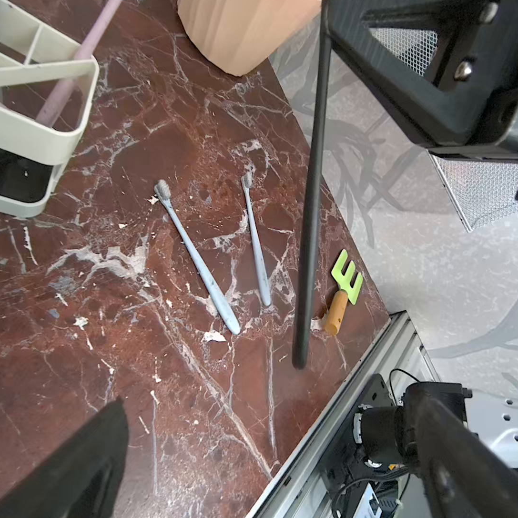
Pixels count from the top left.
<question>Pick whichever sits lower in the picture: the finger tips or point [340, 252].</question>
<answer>The finger tips are lower in the picture.</answer>
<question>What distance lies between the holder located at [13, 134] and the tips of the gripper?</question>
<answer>8.3in away.</answer>
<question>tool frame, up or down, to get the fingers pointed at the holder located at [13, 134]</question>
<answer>It's up in the gripper's frame.</answer>
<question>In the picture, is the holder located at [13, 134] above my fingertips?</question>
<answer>Yes.</answer>
